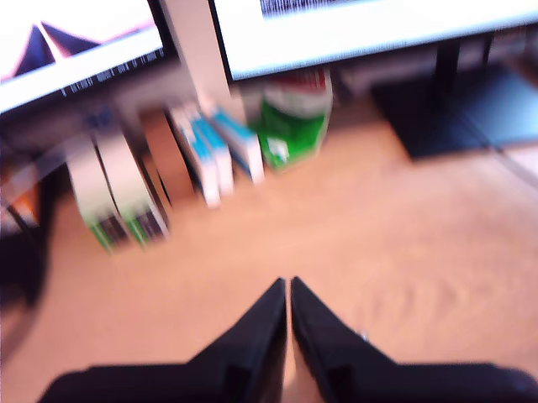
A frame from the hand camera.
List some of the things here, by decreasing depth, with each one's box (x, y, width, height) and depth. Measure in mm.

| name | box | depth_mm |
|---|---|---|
| green and white container | [251, 71, 82, 99] | 477 |
| brown box | [141, 110, 53, 97] | 397 |
| green and white container | [66, 138, 63, 112] | 365 |
| green and white container | [96, 123, 73, 122] | 362 |
| computer monitor | [210, 0, 328, 157] | 347 |
| computer monitor | [0, 0, 177, 121] | 335 |

